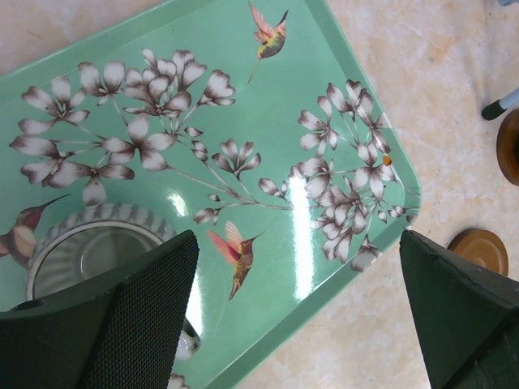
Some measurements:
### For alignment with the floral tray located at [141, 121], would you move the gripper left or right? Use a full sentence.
To line up with the floral tray, the gripper must shift left.

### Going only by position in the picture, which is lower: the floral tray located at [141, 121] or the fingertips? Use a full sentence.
In the picture, the fingertips appear lower than the floral tray located at [141, 121].

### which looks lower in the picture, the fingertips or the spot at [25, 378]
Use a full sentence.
In the picture, the spot at [25, 378] appears lower than the fingertips.

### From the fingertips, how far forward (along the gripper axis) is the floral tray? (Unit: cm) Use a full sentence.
Along the tool axis, the floral tray sits beyond the tool tip by 15.3 centimetres.

